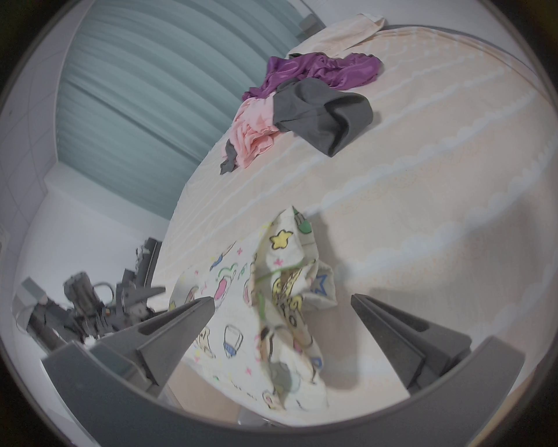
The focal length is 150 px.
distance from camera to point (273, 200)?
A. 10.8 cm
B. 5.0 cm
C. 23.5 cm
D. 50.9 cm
C
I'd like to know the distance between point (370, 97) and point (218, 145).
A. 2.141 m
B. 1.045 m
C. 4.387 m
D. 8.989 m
B
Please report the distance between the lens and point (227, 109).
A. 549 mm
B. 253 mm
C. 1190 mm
C
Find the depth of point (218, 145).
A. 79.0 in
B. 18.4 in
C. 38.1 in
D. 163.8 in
C
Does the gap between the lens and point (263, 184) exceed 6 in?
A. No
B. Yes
B
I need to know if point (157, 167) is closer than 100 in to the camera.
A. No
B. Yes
B
